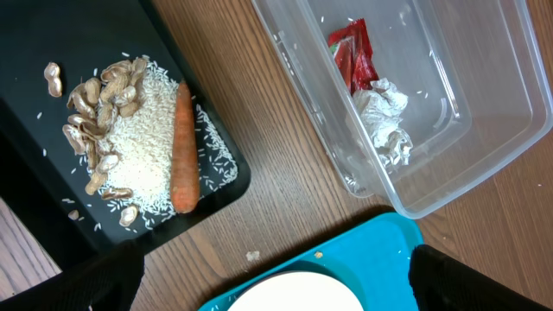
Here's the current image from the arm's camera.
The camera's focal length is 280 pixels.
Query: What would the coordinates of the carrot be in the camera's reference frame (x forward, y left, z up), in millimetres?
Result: 267, 88, -17
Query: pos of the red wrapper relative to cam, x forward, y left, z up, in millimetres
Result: 287, -73, 120
